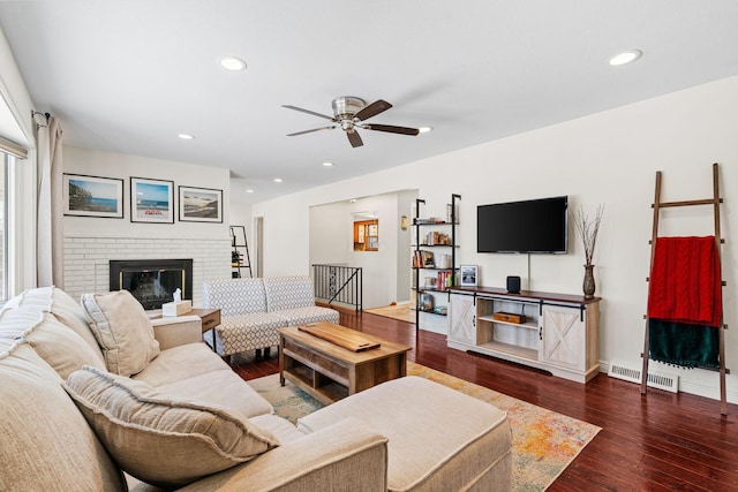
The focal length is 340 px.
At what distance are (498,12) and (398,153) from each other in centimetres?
286

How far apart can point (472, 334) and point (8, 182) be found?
186 inches

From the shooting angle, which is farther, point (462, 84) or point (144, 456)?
point (462, 84)

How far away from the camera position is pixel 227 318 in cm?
371

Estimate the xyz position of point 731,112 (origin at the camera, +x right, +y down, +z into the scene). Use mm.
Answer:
(2835, -1046, 2668)

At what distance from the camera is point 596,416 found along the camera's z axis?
8.09ft

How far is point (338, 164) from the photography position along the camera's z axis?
5.30 m

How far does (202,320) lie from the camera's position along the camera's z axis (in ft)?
10.0

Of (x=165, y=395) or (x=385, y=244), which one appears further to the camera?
(x=385, y=244)

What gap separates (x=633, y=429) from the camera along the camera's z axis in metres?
2.29

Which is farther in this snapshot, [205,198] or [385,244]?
[385,244]

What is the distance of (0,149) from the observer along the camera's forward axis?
2.63 meters

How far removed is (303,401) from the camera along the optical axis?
2.68 meters

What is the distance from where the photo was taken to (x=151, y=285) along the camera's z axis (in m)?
5.16

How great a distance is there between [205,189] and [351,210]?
347cm

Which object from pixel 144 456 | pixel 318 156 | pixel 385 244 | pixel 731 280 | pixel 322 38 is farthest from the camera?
pixel 385 244

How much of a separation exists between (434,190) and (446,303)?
64.4 inches

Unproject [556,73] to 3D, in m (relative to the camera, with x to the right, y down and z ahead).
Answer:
(1.41, -1.30, 2.57)

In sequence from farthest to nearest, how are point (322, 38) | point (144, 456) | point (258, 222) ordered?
point (258, 222), point (322, 38), point (144, 456)

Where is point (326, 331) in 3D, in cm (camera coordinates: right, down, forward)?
(-36, 73, 292)

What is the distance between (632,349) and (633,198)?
139 centimetres

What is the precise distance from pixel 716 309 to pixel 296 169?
17.2ft

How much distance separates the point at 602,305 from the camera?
333 cm
